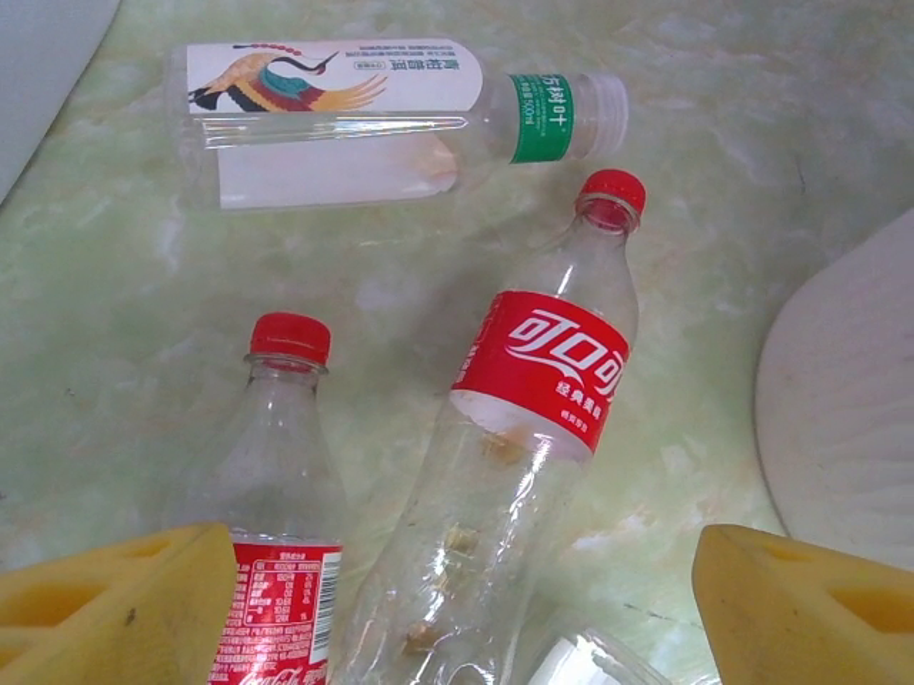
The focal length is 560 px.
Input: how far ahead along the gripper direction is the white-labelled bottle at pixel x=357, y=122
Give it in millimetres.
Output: Roughly 174 millimetres.
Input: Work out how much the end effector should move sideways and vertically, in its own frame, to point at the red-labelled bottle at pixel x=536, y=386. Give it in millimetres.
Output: The alignment correction needed for the red-labelled bottle at pixel x=536, y=386 in the tool frame is 25 millimetres right and 39 millimetres down.
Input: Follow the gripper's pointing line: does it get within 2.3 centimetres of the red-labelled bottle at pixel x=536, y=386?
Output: No
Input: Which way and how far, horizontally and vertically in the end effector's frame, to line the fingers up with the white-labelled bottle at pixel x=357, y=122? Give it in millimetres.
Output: Move the gripper 45 millimetres left and 40 millimetres up.
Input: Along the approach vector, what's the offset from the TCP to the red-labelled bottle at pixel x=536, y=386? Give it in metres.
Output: About 0.100 metres along the axis.
